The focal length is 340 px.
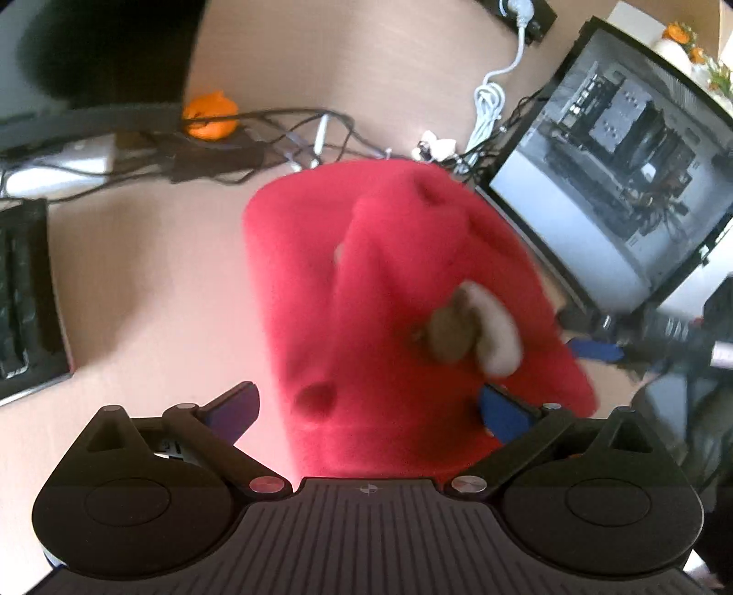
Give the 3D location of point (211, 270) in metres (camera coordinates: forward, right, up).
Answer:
(0.214, -0.101, 0.023)

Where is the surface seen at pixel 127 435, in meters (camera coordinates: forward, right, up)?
(0.068, -0.060, -0.033)

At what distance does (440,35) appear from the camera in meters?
0.330

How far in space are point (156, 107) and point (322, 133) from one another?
0.545ft

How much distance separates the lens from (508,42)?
1.213 ft

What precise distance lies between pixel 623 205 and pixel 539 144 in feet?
0.518

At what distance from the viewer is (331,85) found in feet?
1.101

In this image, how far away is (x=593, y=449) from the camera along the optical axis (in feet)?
0.210

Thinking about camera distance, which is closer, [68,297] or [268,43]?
[68,297]

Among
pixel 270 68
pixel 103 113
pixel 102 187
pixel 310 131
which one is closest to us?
pixel 103 113

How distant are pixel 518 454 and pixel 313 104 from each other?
39.3 centimetres

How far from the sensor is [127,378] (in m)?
0.148

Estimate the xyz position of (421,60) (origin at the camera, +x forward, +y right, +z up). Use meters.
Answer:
(0.355, 0.071, 0.309)

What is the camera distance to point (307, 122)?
34.5 centimetres

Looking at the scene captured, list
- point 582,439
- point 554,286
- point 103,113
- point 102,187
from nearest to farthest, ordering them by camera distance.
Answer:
point 582,439 → point 103,113 → point 102,187 → point 554,286

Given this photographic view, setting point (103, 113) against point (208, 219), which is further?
point (208, 219)

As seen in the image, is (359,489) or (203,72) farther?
(203,72)

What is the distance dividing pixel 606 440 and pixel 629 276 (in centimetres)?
44.2

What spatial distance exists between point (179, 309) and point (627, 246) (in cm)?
51.2

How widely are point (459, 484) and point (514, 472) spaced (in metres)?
0.013

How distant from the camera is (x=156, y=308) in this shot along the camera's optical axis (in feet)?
0.592

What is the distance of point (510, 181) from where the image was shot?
19.41 inches

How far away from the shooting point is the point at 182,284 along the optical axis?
197mm
